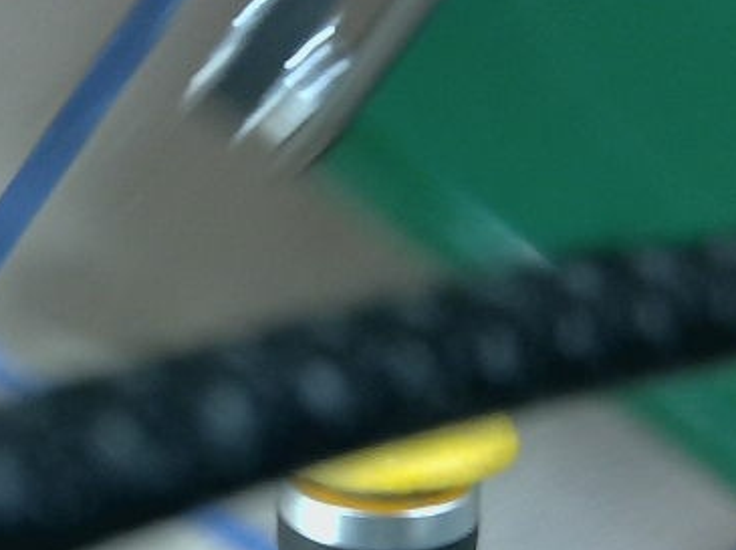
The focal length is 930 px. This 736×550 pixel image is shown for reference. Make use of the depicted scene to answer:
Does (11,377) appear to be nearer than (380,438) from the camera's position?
No

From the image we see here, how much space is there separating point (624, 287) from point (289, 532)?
0.068 m

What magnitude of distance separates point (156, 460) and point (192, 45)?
0.145 metres

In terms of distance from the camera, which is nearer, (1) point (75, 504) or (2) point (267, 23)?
(1) point (75, 504)

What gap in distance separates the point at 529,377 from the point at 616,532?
0.151 m

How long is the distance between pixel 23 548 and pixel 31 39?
161 mm

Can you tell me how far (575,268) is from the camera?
16.1 cm

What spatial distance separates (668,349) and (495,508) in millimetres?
126

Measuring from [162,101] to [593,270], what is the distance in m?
0.125

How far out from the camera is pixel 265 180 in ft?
0.799

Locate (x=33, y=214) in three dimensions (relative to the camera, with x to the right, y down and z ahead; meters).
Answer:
(-0.085, -0.016, 0.234)

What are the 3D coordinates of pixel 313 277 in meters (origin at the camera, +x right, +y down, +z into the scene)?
(-0.015, 0.001, 0.249)

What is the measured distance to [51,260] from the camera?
0.236m

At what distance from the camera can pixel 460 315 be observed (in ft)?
0.490

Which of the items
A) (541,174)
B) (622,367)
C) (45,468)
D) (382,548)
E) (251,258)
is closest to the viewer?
(45,468)

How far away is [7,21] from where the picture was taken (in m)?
0.227

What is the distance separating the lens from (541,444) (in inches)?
10.58

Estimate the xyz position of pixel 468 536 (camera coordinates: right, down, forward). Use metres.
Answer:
(0.015, 0.039, 0.138)

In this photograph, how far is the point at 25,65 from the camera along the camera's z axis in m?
0.229

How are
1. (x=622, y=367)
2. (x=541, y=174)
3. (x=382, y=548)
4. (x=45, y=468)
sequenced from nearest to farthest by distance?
(x=45, y=468) → (x=382, y=548) → (x=622, y=367) → (x=541, y=174)

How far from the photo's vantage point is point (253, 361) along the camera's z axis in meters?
0.136

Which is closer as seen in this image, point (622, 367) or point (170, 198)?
point (622, 367)

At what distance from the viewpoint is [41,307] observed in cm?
23.7
